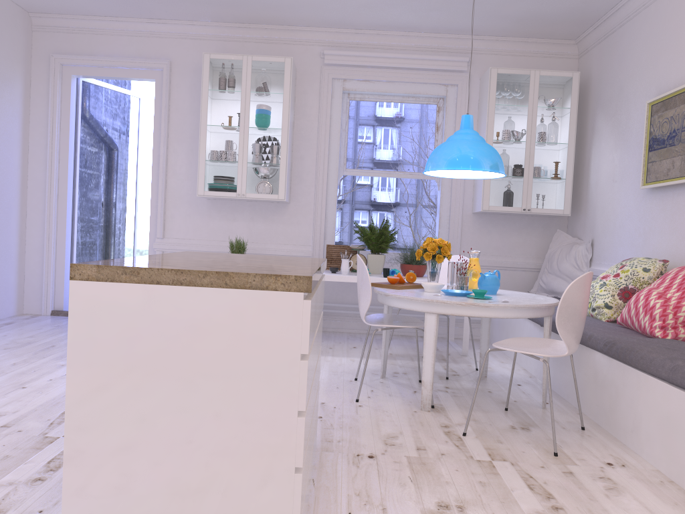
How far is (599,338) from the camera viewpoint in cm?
324

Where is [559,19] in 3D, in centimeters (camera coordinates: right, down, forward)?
(189, -208, 518)

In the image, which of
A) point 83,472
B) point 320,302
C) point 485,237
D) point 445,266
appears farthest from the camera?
point 485,237

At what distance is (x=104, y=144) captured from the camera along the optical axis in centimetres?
641

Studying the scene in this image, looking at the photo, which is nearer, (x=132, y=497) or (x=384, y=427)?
(x=132, y=497)

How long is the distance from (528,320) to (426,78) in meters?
2.63

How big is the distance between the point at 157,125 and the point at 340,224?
3854 millimetres

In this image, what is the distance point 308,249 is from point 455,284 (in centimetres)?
223

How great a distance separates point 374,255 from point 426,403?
214cm

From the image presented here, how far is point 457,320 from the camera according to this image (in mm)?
5878

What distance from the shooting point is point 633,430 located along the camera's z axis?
9.32 feet

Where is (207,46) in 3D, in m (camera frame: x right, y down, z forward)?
(-1.32, -2.05, 5.79)

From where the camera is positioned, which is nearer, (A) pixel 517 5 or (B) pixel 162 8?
(A) pixel 517 5

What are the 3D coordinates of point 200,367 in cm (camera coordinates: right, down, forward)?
(-38, 30, 160)

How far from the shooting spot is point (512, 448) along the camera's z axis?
9.13 ft

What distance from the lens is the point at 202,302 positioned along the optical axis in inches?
62.9

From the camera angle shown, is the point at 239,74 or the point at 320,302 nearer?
the point at 320,302

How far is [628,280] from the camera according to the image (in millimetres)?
3858

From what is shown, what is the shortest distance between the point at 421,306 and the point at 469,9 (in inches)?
120

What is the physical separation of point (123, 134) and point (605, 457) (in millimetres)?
5824

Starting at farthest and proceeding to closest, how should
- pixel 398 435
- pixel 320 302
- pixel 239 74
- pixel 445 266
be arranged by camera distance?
pixel 239 74, pixel 445 266, pixel 398 435, pixel 320 302

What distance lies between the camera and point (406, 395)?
3603mm

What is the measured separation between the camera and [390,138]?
19.6ft
